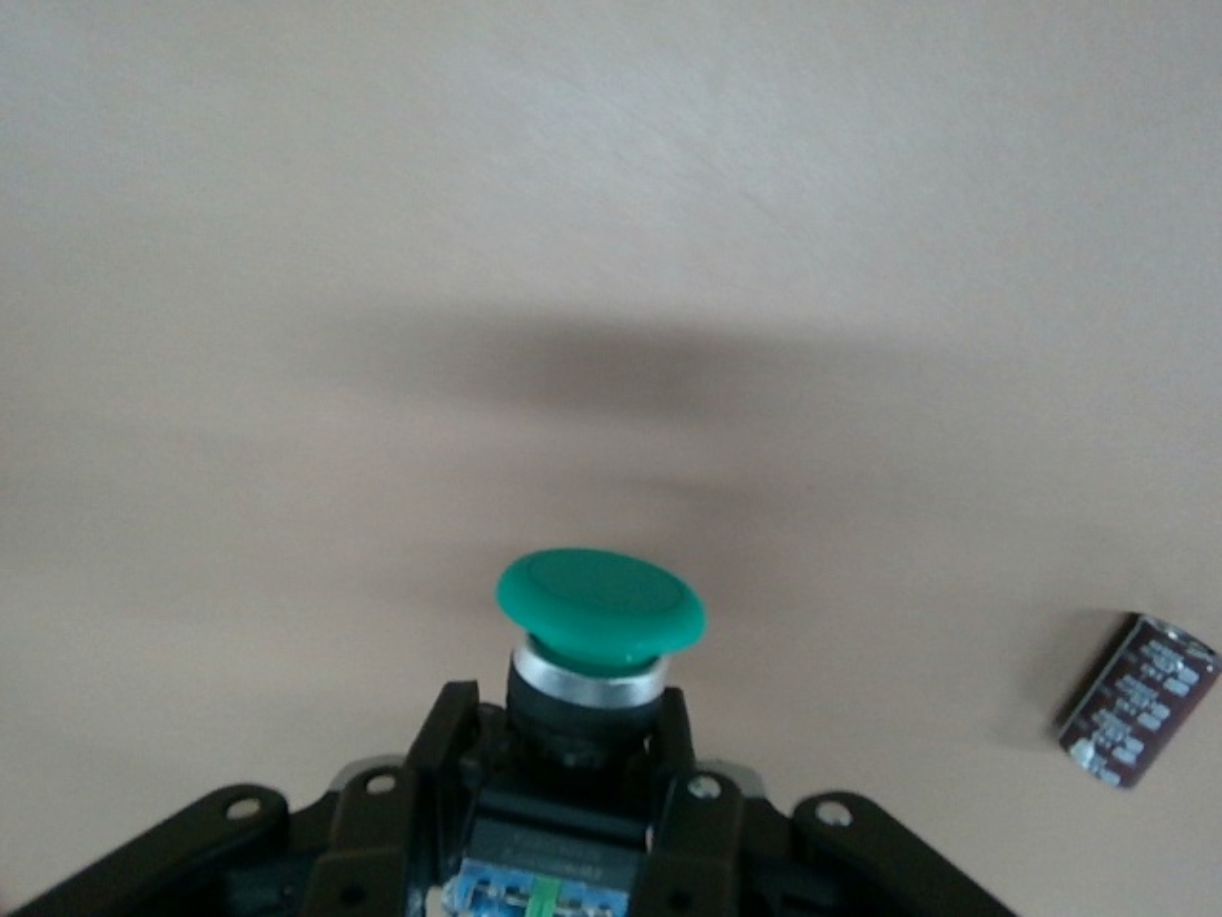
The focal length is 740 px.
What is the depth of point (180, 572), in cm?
30.8
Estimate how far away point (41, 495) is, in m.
0.302
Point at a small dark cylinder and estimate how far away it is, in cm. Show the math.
Position in the image: (1142, 698)
Edges: (1079, 763), (1181, 629)
Size in the image = sqrt((1181 - 1079)^2 + (763 - 629)^2) = 168 px
True size: about 6.4 cm
Distance = focal length * true size / size in the image = 740 * 6.4 / 168 = 28.2 cm
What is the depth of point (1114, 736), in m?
0.278
